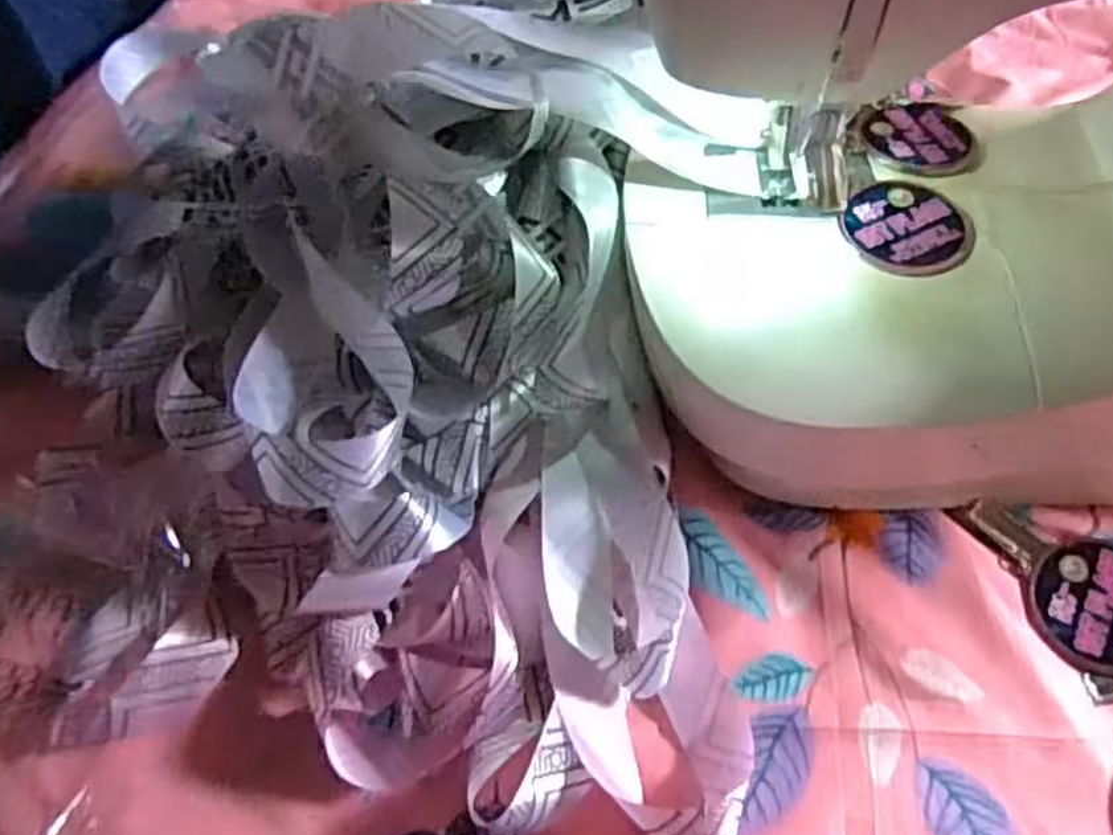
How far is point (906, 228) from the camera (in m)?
0.363
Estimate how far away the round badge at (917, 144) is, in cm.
40.3
